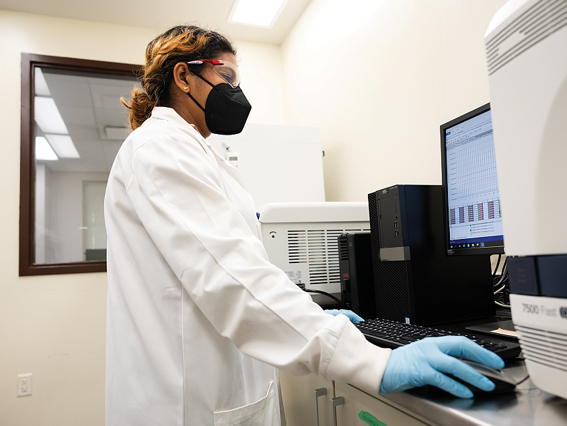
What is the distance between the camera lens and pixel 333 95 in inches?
85.5

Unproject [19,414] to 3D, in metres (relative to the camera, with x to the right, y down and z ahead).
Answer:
(-1.44, 1.10, 2.15)

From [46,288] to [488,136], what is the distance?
7.93 feet

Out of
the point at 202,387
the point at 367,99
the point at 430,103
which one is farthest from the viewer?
the point at 367,99

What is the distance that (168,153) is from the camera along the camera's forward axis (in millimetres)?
718

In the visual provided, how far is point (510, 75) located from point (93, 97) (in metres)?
2.69

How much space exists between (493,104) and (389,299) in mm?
599

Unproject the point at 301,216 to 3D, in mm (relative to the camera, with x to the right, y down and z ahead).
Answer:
(66, 12, 1403)

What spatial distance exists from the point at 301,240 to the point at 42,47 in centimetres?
221

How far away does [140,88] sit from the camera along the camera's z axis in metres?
1.16

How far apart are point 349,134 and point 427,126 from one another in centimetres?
61

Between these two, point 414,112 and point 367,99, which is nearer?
point 414,112

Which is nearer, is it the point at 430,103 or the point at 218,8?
the point at 430,103

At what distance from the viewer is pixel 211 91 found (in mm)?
1059

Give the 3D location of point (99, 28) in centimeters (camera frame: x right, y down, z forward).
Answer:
(-122, -122, 258)

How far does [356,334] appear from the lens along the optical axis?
57cm

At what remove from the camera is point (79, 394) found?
2.24 metres

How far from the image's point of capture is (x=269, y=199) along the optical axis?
203 cm

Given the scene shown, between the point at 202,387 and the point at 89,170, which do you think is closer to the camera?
the point at 202,387

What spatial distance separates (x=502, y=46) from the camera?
0.47 meters

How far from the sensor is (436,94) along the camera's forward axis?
4.64ft

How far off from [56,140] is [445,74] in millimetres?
2310

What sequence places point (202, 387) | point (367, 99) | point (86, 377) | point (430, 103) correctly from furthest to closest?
point (86, 377), point (367, 99), point (430, 103), point (202, 387)
